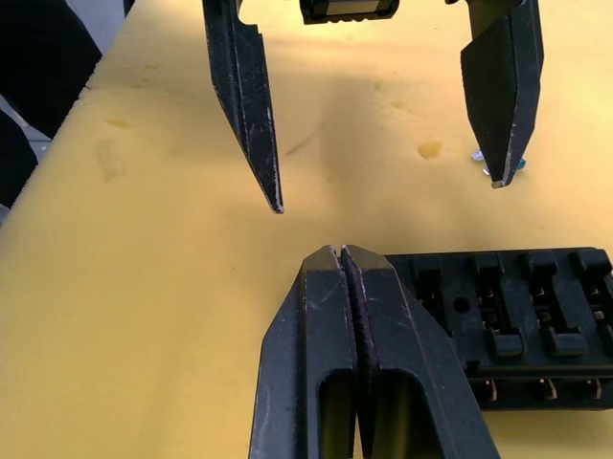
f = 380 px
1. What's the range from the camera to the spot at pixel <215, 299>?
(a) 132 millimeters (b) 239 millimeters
(a)
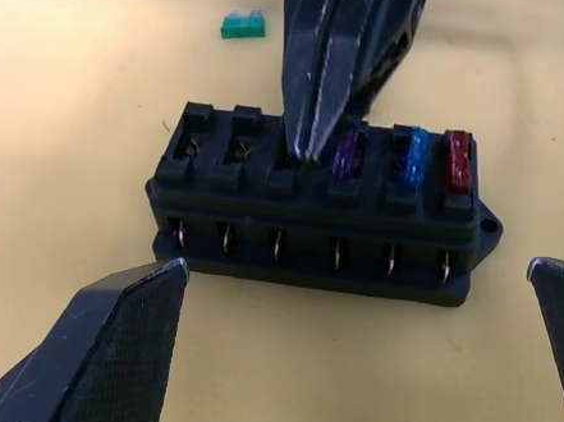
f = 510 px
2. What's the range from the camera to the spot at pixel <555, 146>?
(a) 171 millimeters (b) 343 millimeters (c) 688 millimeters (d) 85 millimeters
(a)
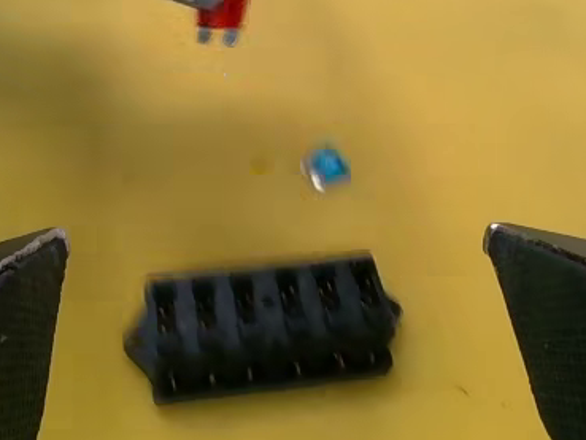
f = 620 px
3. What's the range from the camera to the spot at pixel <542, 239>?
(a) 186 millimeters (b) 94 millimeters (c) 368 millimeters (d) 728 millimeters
(b)
